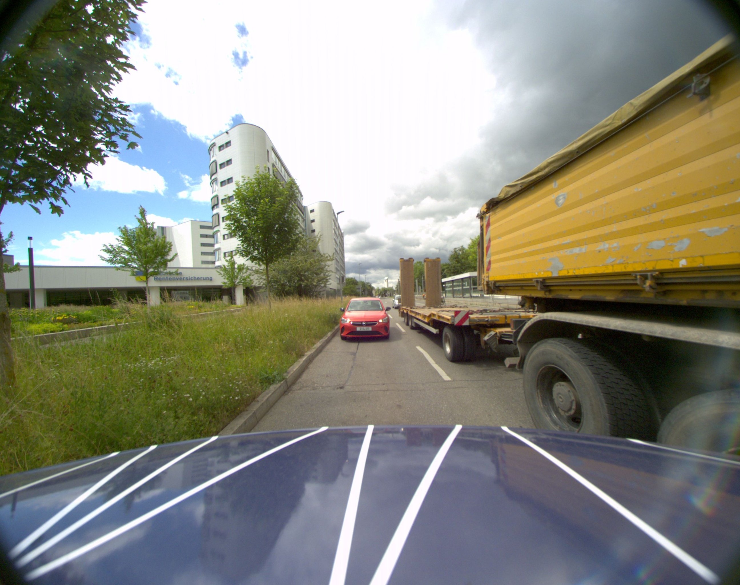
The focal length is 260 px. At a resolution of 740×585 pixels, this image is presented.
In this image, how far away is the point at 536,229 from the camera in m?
2.36

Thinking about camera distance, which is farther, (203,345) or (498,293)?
(203,345)

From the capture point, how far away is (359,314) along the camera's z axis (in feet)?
30.8

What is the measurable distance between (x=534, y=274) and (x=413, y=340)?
278 inches

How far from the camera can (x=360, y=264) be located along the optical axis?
185ft

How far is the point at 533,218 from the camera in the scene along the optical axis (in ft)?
7.94

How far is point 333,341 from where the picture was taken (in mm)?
9435

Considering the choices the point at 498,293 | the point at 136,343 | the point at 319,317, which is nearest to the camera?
the point at 498,293

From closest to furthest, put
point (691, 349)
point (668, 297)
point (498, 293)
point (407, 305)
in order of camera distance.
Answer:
point (668, 297), point (691, 349), point (498, 293), point (407, 305)

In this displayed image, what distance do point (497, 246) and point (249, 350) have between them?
17.8ft

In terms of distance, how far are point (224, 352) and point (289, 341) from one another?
4.99 feet

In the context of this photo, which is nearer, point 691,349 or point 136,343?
point 691,349

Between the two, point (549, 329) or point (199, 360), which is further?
point (199, 360)

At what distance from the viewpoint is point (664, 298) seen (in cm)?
140

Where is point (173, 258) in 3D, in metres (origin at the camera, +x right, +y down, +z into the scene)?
(-12.89, -2.43, 16.89)

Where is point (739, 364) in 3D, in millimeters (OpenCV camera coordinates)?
(1894, 353, 1338)

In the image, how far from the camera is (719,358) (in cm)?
144

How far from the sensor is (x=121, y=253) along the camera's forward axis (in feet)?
50.3

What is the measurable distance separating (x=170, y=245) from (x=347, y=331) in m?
15.4

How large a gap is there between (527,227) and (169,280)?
137ft

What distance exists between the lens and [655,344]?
5.98 feet

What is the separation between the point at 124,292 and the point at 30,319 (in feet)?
117

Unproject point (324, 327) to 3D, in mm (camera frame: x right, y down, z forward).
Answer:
(-1860, 1274, 10232)
